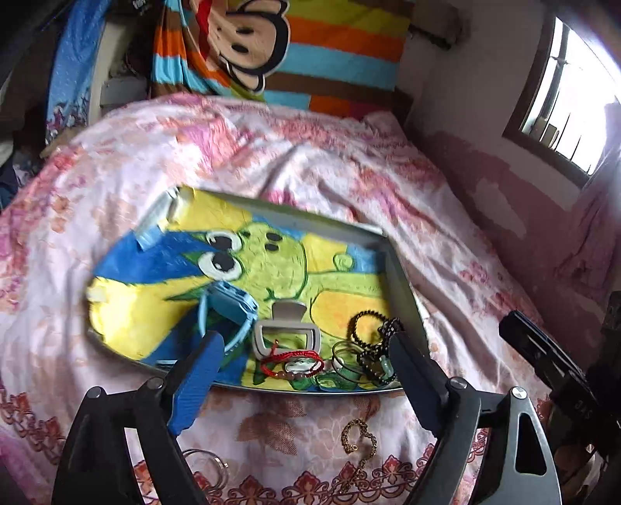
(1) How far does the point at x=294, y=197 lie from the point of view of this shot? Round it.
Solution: ~46 centimetres.
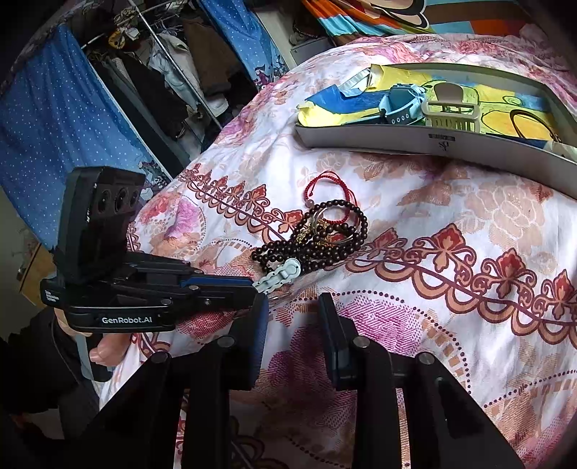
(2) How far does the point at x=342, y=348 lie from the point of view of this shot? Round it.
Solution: ~7 centimetres.
